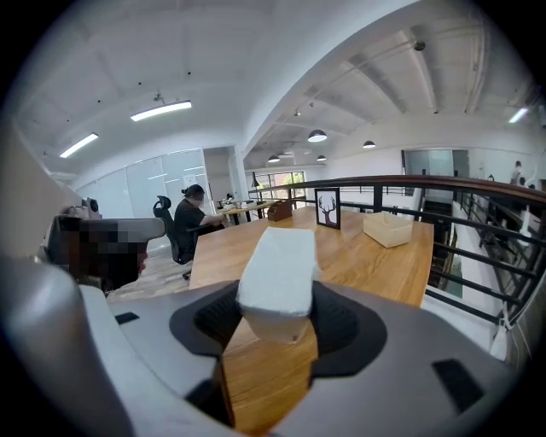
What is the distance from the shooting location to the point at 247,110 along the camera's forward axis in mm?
2573

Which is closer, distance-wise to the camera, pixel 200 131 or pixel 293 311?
pixel 293 311

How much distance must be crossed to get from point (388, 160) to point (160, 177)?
793.0cm

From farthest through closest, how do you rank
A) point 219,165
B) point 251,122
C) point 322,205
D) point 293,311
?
point 219,165 → point 251,122 → point 322,205 → point 293,311

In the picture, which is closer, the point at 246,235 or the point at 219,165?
the point at 246,235

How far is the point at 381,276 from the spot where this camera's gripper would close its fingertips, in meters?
0.341

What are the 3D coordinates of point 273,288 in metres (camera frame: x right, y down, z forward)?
(-0.002, 0.050, 0.086)

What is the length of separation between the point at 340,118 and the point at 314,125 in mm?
1110

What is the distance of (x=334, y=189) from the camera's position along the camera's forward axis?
0.565 metres

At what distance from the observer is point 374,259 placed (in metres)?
0.338

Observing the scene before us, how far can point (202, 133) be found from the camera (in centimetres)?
288.0

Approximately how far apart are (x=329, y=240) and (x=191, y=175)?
3.726m

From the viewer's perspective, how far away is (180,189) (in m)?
2.915

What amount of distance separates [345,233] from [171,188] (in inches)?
152.61

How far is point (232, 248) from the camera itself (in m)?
0.588

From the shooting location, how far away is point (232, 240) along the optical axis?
69.8cm

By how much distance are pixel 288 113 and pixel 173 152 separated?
12.096 feet

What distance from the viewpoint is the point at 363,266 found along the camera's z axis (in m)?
0.326

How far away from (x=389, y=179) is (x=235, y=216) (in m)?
1.993

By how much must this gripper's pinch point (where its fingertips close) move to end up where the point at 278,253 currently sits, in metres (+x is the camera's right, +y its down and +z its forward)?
(0.010, -0.024, 0.000)

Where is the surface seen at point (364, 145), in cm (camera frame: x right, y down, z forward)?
(365.7, -302.8, 425.6)

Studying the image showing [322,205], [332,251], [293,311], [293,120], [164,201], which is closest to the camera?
[293,311]

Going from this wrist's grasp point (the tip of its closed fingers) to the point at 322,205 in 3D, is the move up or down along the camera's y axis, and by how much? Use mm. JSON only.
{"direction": "up", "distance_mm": 128}

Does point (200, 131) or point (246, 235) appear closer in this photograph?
point (246, 235)

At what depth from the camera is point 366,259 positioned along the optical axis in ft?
1.158

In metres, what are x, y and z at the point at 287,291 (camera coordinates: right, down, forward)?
(0.009, 0.051, 0.084)

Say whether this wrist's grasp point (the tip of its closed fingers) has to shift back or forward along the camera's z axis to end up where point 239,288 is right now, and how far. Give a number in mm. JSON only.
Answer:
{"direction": "back", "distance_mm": 19}
